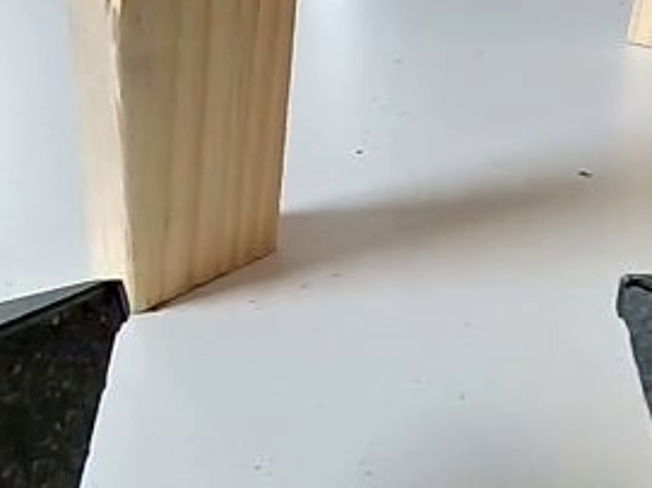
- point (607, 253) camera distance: 5.7in
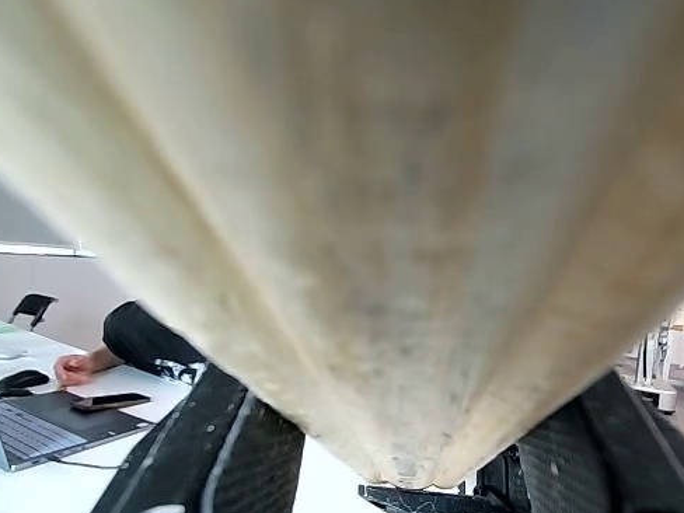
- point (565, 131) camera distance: 1.5in
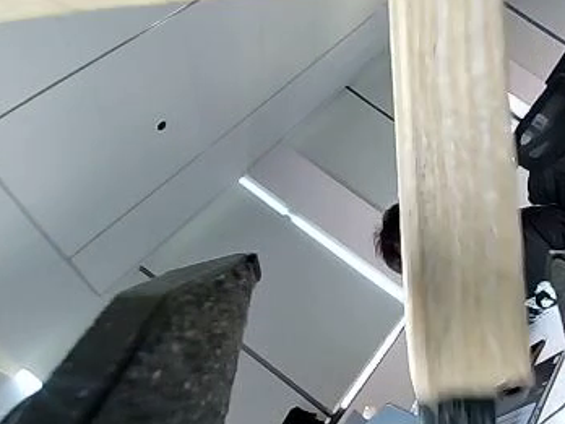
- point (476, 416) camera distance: 3.6in
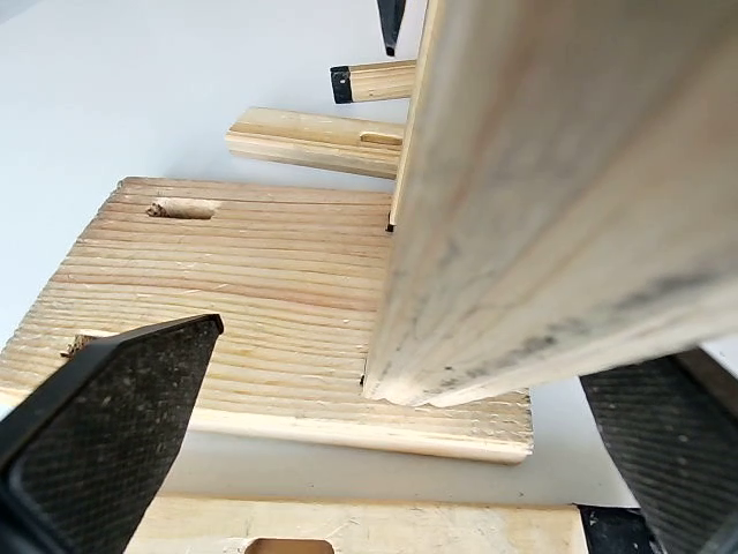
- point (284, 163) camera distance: 9.9in
